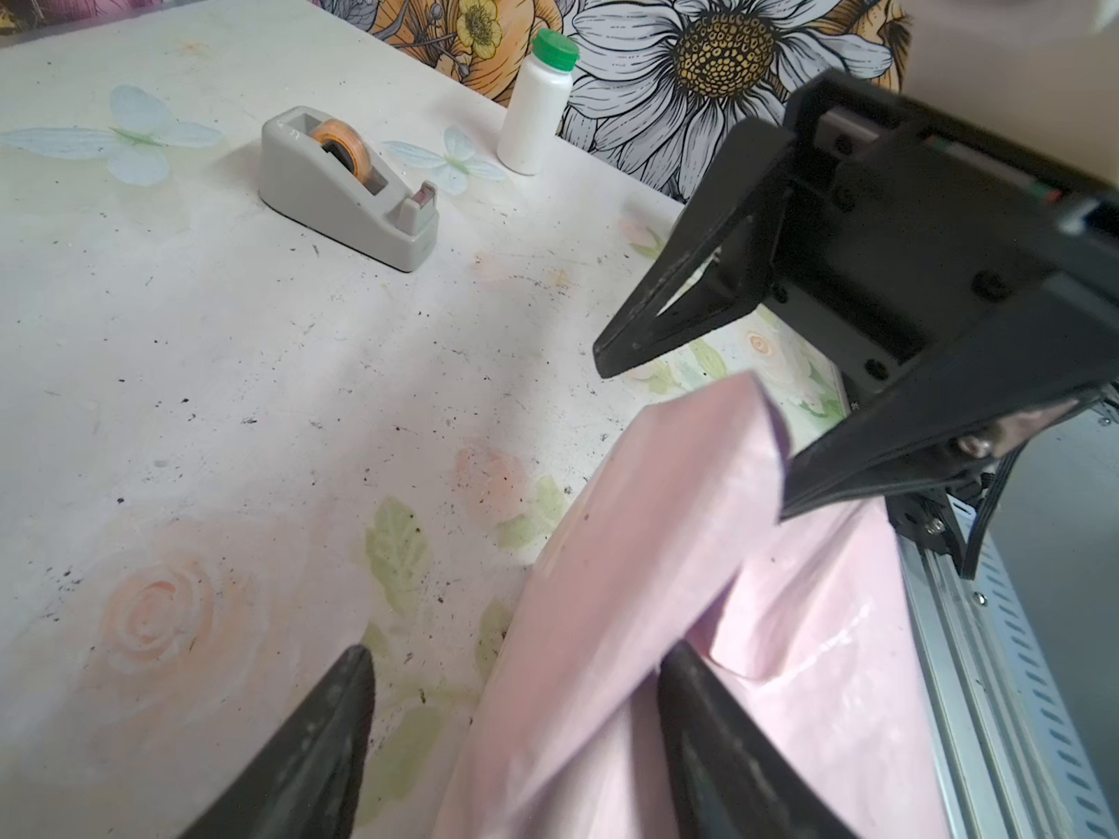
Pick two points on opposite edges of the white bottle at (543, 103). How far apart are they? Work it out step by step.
Real size ~ 5.0 cm
Endpoints: (512, 94), (565, 110)
Size in the image = sqrt((565 - 512)**2 + (110 - 94)**2) = 55 px
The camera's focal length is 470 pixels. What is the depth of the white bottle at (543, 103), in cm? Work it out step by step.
Distance from the camera = focal length * real size / size in the image = 470 * 5.0 / 55 = 42.7 cm
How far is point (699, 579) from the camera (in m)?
0.080
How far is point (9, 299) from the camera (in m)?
0.231
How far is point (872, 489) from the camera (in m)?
0.123
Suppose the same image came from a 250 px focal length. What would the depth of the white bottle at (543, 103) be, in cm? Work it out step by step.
Distance from the camera = focal length * real size / size in the image = 250 * 5.0 / 55 = 22.7 cm
